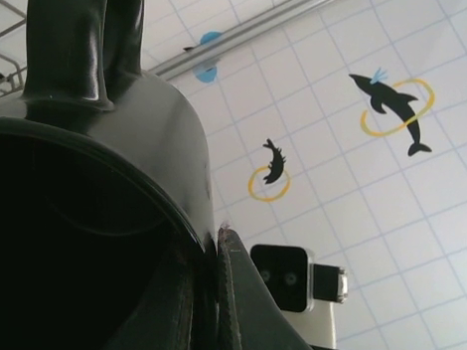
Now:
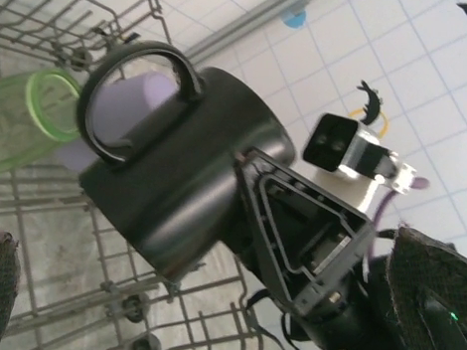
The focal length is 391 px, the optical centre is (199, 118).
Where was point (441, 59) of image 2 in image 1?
[336, 123]
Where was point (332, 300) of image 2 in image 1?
out of view
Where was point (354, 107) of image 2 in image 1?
[260, 164]
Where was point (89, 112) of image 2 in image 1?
out of view
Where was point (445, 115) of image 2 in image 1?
[339, 175]
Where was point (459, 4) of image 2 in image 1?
[350, 75]
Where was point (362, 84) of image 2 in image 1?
[267, 142]
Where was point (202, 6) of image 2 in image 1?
hidden
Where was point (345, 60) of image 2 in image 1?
[252, 117]
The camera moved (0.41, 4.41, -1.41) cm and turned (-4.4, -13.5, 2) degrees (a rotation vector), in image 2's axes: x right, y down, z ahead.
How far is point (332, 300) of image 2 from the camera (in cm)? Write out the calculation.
Same point in image 1: out of view, so can't triangulate
Estimated depth ≈ 26.0 cm
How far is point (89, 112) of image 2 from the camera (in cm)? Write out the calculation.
Same point in image 1: out of view, so can't triangulate
Estimated depth ≈ 18.0 cm
